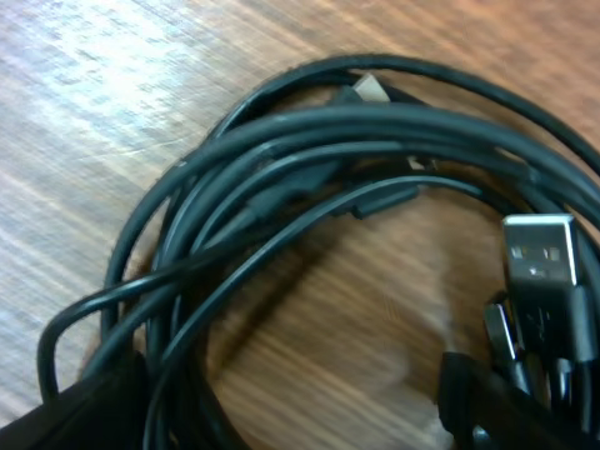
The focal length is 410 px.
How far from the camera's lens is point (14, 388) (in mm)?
100

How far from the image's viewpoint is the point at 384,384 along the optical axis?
0.327 feet

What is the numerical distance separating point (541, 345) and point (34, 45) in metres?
0.137

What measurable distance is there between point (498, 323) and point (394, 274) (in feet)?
0.083

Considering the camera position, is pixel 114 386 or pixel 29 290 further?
pixel 29 290

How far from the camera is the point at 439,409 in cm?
10.0

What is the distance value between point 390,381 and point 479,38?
87mm

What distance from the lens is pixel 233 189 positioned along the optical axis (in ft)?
0.289

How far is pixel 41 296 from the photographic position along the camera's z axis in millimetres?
99

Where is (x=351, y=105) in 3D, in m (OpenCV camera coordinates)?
(0.010, -0.024, 0.081)

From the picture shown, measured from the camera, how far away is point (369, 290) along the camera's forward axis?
99 mm

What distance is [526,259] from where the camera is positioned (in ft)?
0.281

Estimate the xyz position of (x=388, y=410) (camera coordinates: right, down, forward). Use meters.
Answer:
(0.022, 0.046, 0.100)

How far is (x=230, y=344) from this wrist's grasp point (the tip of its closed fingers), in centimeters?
1.8

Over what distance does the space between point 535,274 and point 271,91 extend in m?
0.070

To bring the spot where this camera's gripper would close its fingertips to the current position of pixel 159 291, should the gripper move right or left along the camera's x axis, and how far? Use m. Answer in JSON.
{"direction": "left", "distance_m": 0.030}

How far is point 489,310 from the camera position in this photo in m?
0.093

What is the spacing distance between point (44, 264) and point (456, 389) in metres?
0.101

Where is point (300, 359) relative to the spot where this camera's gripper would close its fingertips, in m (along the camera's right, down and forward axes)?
(0.001, -0.002, 0.004)

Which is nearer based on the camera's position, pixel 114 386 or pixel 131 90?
pixel 114 386

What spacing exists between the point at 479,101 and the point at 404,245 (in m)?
0.039

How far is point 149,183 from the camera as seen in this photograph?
0.099 m

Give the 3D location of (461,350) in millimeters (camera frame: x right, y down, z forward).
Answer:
(40, 31, 100)

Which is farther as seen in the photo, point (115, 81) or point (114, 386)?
point (115, 81)
